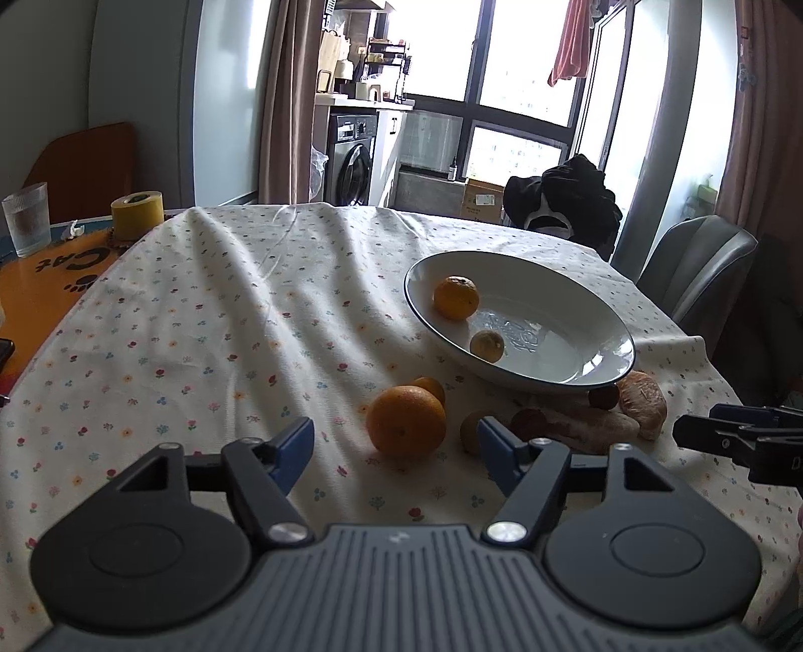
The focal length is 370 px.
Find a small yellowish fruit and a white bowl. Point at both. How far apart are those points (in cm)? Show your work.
Small yellowish fruit: at (487, 345), depth ~ 26.6 cm
White bowl: at (592, 320), depth ~ 32.8 cm
Gap in the image plane ~ 12.7 cm
Depth gap = 32.8 - 26.6 = 6.2 cm
Straight-line distance = sqrt(gap in the image plane**2 + depth gap**2) = sqrt(12.7**2 + 6.2**2) = 14.1 cm
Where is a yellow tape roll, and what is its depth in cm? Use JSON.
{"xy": [137, 213], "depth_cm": 39.6}
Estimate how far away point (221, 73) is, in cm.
76.1
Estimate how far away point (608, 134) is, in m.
1.57
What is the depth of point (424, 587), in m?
0.05
